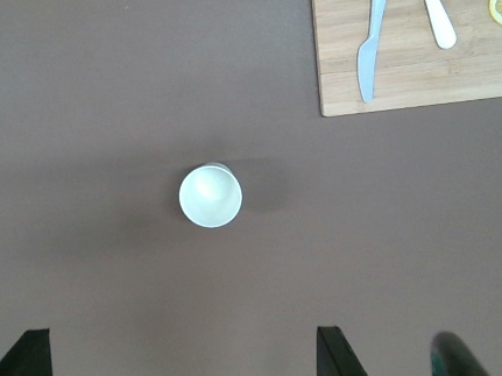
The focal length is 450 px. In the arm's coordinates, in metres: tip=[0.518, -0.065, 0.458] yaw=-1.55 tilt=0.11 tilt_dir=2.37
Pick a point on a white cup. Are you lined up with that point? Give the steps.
White cup: at (209, 189)
Going straight down, the gripper lands at: (228, 149)
Gap right in the image ≈ -0.023 m
Gap up in the image ≈ -0.045 m
Image right, in the arm's axes = (cos(yaw), sin(yaw)) = (cos(-1.55), sin(-1.55)) = (0.021, -1.000)
Image up, in the arm's axes = (-sin(yaw), cos(yaw)) = (1.000, 0.021)
Move = gap right · image right + gap up · image up = -0.023 · (0.021, -1.000) + (-0.045) · (1.000, 0.021) = (-0.045, 0.022) m
New position = tip + move = (0.518, -0.065) + (-0.045, 0.022) = (0.473, -0.043) m
Distance to move = √((-0.045)² + 0.022²) = 0.050 m
Lined up (within 0.02 m)? 0.050 ≥ 0.02, so no
